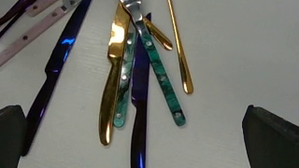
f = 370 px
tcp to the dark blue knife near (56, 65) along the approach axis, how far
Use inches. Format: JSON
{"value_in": 8.0}

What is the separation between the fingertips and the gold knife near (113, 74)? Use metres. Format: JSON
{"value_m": 0.286}

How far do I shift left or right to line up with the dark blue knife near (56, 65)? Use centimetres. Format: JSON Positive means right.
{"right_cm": -9.1}

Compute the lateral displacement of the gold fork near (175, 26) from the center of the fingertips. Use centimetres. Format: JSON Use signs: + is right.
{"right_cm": 5.2}

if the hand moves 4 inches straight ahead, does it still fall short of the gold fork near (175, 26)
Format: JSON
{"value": true}

